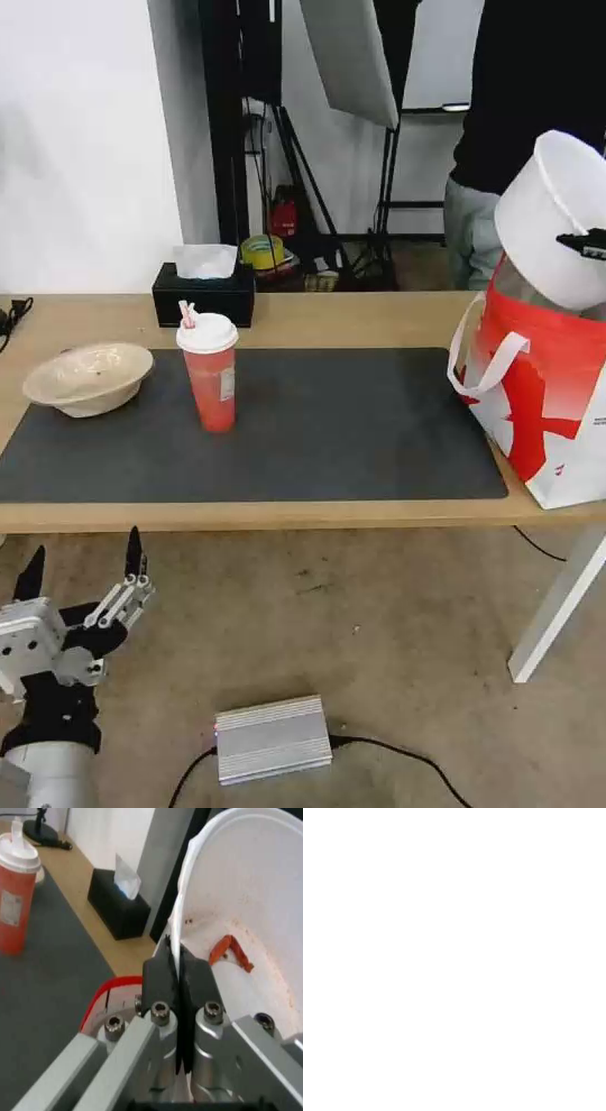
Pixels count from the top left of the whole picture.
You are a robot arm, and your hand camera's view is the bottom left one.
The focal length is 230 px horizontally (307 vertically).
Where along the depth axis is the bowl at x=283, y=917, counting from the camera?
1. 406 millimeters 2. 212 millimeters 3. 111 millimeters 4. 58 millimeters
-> 2
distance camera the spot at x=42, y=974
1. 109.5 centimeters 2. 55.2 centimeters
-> 2
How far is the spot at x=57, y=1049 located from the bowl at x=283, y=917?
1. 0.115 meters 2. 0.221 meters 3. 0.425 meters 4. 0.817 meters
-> 3
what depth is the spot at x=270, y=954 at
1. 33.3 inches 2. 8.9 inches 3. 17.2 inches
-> 2
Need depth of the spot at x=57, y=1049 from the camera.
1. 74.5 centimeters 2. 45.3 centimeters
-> 2
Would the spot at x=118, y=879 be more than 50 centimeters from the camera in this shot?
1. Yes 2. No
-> 1
